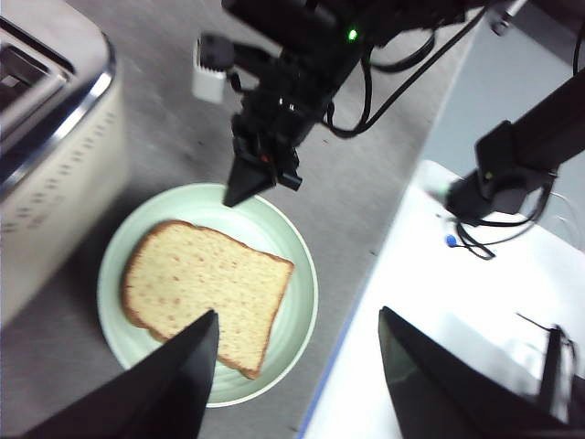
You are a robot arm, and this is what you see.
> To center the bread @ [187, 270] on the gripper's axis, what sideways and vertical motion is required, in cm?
11 left; 12 down
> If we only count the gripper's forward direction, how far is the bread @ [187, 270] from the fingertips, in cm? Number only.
27
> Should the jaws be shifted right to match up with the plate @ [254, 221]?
nope
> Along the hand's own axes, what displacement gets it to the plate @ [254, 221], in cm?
5 left; 10 down; 34 forward
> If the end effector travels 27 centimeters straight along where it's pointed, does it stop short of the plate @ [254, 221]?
yep
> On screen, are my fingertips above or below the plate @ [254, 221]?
below
